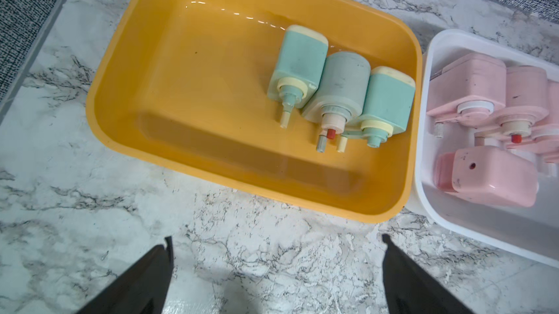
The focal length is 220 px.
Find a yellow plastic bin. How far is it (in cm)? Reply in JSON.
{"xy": [180, 107], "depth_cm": 29.1}
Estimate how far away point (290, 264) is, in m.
0.27
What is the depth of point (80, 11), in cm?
30.5
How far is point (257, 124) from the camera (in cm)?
30.1
